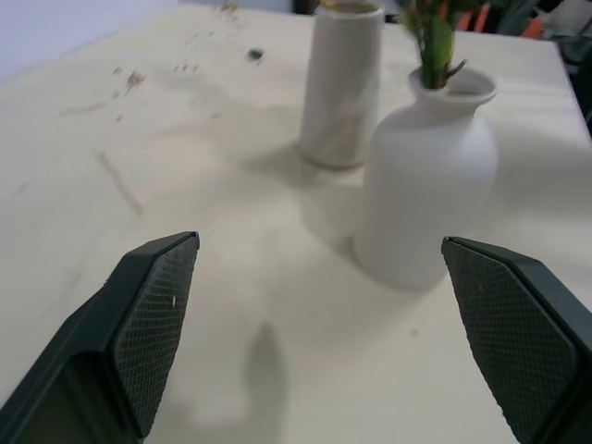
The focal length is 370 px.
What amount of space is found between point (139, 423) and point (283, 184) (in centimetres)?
29.3

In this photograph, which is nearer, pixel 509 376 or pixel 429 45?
pixel 509 376

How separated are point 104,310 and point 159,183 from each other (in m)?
0.31

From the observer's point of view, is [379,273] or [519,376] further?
[379,273]

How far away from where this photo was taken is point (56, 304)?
25.4 cm

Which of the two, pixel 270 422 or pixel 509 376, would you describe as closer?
pixel 509 376

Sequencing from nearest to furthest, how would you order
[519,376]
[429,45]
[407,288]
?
[519,376] < [429,45] < [407,288]

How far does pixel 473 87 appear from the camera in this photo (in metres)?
0.20

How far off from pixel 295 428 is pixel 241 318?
77 mm

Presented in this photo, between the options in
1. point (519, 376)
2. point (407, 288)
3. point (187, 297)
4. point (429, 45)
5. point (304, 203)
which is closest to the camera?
point (519, 376)

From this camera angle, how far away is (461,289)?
94 millimetres

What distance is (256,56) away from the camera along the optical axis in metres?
0.59

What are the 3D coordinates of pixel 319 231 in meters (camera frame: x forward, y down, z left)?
(0.301, 0.007, -0.020)

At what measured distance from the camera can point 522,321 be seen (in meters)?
0.07

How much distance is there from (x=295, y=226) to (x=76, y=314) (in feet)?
0.80

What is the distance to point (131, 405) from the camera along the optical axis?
0.06 m

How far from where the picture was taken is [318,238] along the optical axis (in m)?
0.29

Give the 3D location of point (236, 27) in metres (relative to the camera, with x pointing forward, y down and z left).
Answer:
(0.716, -0.389, 0.115)

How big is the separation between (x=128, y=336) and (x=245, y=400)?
0.17 meters

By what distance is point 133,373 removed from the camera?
0.06 m

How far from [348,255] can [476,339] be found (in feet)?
0.65

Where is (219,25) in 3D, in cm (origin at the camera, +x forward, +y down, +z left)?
(72.9, -40.0, 15.1)

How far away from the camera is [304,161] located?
375 millimetres
